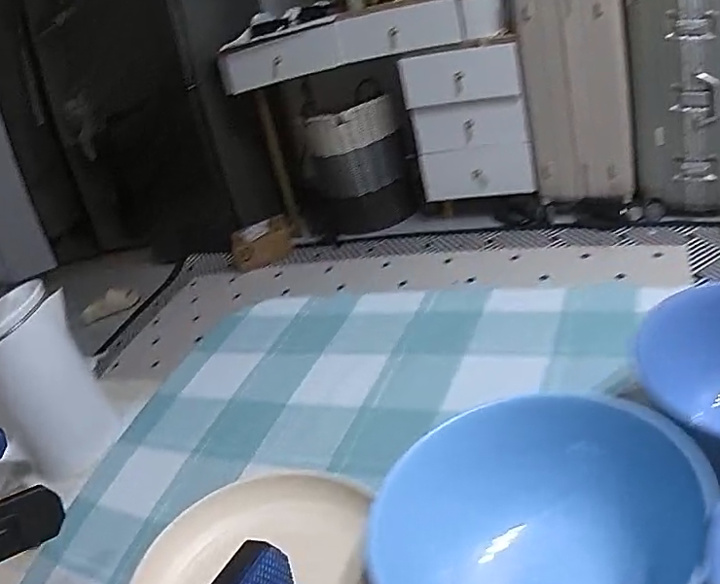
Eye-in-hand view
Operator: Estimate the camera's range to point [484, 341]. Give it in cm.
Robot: It's roughly 58.0 cm from the lens.
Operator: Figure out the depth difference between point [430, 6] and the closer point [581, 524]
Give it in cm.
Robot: The gap is 141.1 cm.
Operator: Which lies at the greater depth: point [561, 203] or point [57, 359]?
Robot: The farther one is point [561, 203].
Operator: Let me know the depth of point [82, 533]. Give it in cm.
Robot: 51.1 cm or so.
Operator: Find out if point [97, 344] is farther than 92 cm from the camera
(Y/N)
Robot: Y
